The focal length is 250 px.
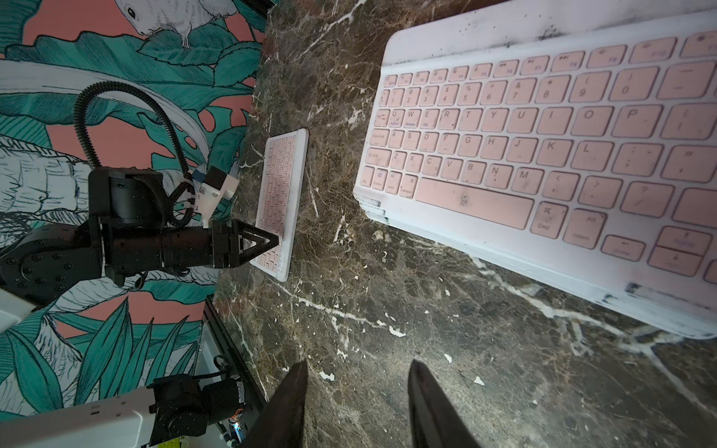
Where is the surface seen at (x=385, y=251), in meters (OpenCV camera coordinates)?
(0.035, 0.022, 0.286)

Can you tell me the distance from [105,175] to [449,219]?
1.219 feet

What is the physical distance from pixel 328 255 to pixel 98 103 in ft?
1.75

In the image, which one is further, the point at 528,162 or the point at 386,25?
the point at 386,25

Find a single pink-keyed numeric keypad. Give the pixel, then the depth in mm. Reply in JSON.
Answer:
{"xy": [279, 202], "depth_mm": 455}

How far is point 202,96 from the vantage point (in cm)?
58.2

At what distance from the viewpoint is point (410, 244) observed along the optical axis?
0.869 ft

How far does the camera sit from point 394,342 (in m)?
0.27

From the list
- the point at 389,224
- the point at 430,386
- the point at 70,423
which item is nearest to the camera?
the point at 430,386

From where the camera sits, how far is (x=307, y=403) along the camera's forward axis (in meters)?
0.36

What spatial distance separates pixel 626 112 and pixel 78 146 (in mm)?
749

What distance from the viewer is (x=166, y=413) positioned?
1.297 feet

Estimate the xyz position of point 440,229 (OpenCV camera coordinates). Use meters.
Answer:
(0.067, -0.001, 0.199)

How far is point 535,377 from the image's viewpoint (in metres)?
0.18

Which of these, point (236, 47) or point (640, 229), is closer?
point (640, 229)

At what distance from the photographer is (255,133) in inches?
22.42

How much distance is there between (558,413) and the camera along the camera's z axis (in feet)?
0.56

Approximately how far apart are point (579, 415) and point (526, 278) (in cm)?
8.5
